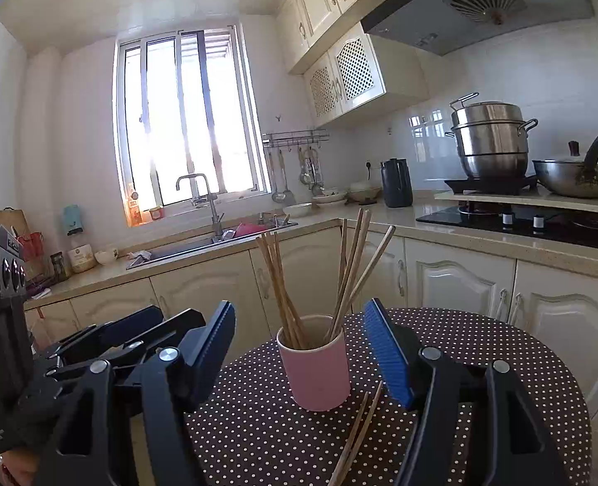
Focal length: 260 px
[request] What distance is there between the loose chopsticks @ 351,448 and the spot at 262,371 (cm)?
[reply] about 21.0 cm
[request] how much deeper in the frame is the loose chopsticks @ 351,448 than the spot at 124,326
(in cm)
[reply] about 5.3 cm
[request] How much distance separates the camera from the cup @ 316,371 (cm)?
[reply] about 26.5 cm
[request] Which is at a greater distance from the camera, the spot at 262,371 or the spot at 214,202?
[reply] the spot at 214,202
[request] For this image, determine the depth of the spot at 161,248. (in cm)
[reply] about 133.5 cm
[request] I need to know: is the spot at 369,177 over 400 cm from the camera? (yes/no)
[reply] no
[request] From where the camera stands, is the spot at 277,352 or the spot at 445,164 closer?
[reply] the spot at 277,352
